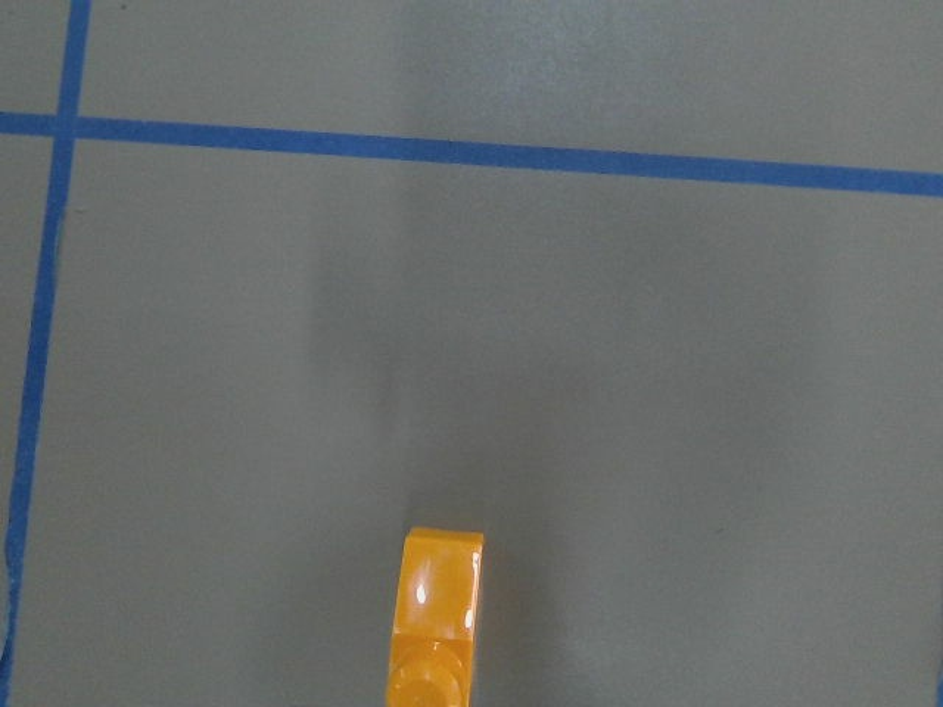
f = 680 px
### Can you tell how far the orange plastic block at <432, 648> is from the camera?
10.0 inches

